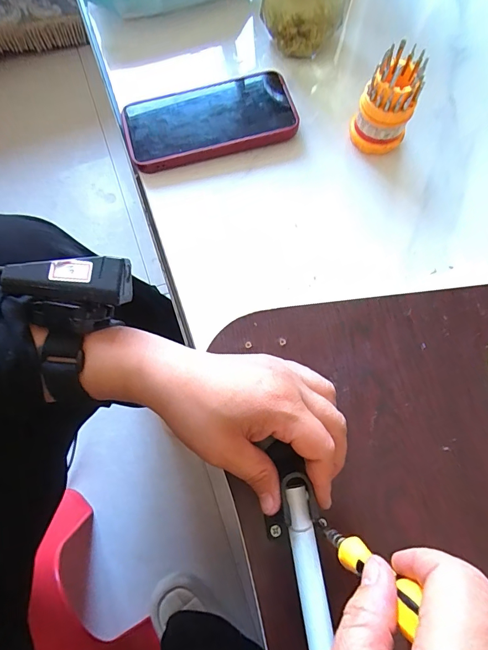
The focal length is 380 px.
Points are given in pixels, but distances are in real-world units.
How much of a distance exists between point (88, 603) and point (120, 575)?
6.2 centimetres

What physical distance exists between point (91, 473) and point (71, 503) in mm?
83

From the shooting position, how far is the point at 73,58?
1070 mm

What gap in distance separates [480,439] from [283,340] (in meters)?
0.16

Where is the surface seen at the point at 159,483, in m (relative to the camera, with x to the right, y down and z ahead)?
(-0.156, 0.294, 0.697)

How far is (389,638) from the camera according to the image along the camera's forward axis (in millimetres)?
153

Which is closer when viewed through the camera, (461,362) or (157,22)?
(461,362)

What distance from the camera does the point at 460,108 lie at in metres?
0.40

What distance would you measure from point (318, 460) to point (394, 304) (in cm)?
15.0

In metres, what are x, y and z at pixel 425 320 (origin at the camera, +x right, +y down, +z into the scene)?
(0.146, -0.003, 0.302)

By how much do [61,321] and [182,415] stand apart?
90 millimetres

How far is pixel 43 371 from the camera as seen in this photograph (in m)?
0.23

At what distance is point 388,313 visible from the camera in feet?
1.00

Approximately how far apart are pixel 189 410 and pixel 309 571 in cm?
12.8

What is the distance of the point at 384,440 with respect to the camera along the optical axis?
0.28 meters

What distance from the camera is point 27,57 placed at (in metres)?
1.02

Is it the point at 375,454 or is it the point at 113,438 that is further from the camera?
the point at 113,438

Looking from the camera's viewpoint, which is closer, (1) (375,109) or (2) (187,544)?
(1) (375,109)

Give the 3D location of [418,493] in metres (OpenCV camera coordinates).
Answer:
(0.122, 0.118, 0.264)

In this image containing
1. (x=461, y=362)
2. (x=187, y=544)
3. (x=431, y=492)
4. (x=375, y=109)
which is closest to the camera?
(x=431, y=492)

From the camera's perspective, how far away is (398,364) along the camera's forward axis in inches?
11.43

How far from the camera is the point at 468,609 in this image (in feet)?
0.44

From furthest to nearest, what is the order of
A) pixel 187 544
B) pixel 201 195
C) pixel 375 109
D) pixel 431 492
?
pixel 187 544 → pixel 201 195 → pixel 375 109 → pixel 431 492
